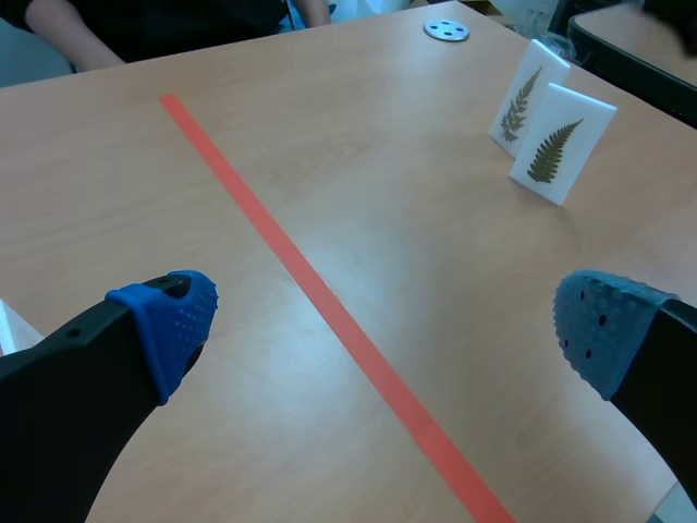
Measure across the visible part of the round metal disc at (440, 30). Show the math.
Physical span ≈ 6.7 cm
Edge pixels: (425, 30), (468, 30)
Span in pixels = 468 - 425 = 43 px
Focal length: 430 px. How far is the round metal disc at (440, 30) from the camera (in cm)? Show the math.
Distance = focal length · physical span / span in pixels = 430 · 6.7 / 43 = 67.0 cm
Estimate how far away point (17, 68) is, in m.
0.86
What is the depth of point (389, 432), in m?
0.28
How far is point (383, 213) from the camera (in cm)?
40.1
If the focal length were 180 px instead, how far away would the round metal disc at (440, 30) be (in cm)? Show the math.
Distance = focal length · physical span / span in pixels = 180 · 6.7 / 43 = 28.0 cm
